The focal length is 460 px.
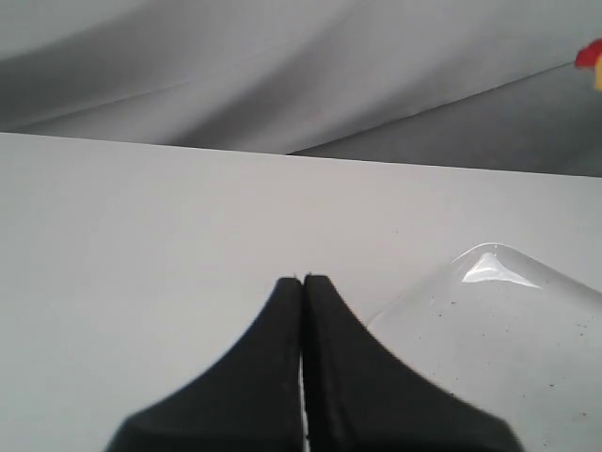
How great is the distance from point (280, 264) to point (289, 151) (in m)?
0.443

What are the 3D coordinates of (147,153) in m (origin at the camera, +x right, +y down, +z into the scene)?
(-0.219, -0.075, 0.667)

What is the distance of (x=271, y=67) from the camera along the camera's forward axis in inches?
30.46

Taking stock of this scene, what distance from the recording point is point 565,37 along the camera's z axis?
0.777 meters

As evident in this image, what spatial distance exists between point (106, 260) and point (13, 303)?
0.084 metres

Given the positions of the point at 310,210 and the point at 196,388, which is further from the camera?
the point at 310,210

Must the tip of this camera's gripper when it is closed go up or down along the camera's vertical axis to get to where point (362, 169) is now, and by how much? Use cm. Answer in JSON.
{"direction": "up", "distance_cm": 8.2}

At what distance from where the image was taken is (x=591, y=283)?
0.463 meters

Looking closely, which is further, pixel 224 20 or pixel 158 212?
pixel 224 20

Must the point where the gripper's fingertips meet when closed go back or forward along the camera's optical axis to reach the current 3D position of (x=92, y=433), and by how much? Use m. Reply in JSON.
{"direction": "forward", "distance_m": 0.177}

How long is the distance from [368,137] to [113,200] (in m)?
0.487

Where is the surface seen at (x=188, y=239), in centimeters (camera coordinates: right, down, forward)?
(-11.6, 3.6, 48.7)

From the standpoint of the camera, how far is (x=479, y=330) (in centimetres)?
39.3

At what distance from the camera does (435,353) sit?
0.369 meters

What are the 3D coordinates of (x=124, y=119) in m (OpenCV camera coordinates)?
(-0.309, -0.152, 0.823)

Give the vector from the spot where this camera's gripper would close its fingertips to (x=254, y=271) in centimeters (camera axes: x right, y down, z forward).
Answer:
(-4.5, 3.2, 32.7)

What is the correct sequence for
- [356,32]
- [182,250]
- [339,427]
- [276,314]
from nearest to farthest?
[339,427] → [276,314] → [182,250] → [356,32]

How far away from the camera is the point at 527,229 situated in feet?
1.786

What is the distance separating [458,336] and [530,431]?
0.284 feet

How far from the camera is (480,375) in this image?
1.156 ft

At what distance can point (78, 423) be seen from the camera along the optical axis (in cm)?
30.3

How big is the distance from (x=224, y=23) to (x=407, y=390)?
29.20 inches

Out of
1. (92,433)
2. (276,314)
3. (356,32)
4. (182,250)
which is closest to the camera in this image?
(276,314)

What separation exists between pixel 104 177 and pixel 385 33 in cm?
48.4

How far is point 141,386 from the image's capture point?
0.329 meters

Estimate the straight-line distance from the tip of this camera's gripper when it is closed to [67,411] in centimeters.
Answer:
26.6

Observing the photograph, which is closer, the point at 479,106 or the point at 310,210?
the point at 310,210
